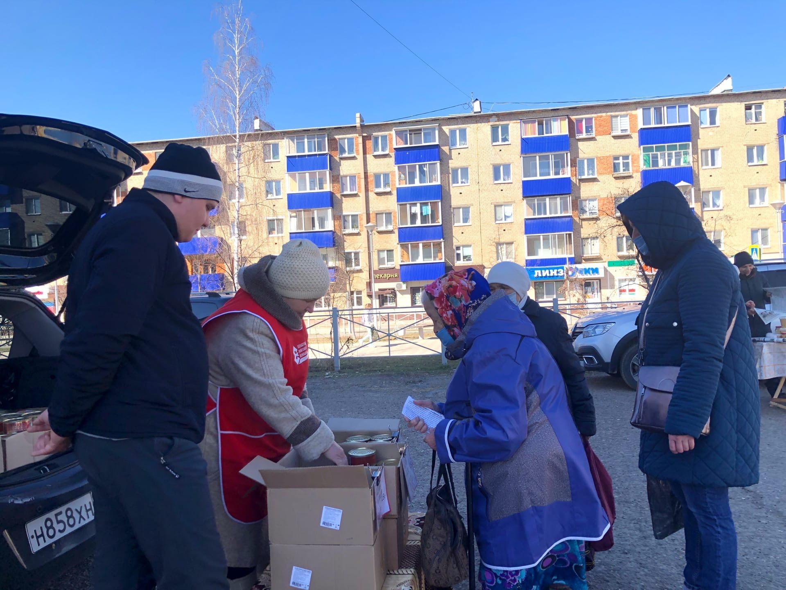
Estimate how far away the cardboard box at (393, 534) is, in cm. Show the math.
Edge pixels: (391, 514), (391, 571)
Physical size ~ 22.8 cm
Size in pixels = 571 - 514 = 57 px
Focal length ~ 570 px
Depth = focal length * physical size / size in pixels = 570 * 22.8 / 57 = 228.0 cm
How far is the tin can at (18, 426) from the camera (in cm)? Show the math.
Edge pixels: (1, 422), (31, 420)
Physical size ~ 16.1 cm
Size in pixels = sqrt((31 - 1)**2 + (422 - 420)**2) = 30 px
Depth = focal length * physical size / size in pixels = 570 * 16.1 / 30 = 305.9 cm
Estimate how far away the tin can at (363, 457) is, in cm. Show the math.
Edge pixels: (347, 456), (376, 456)
Physical size ~ 12.1 cm
Size in pixels = 376 - 347 = 29 px
Depth = focal length * physical size / size in pixels = 570 * 12.1 / 29 = 237.8 cm
